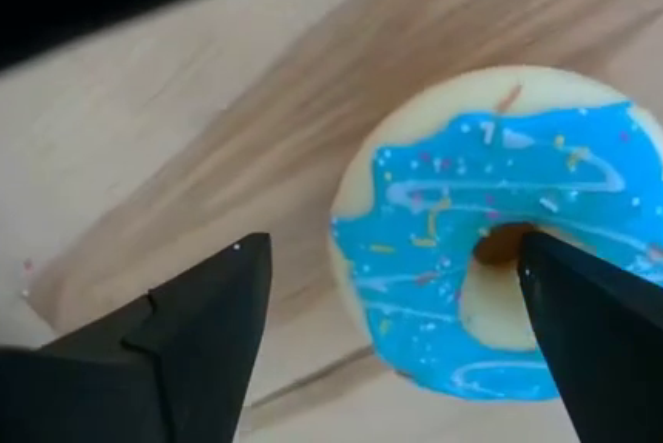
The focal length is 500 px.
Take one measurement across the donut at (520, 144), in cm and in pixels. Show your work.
Physical size ≈ 8.5 cm
Opposite edges: (372, 339), (646, 111)
Size in the image = √((646 - 372)² + (339 - 111)²) = 356 px
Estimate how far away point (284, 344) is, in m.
0.167
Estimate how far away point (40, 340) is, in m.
0.175
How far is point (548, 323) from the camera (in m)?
0.092
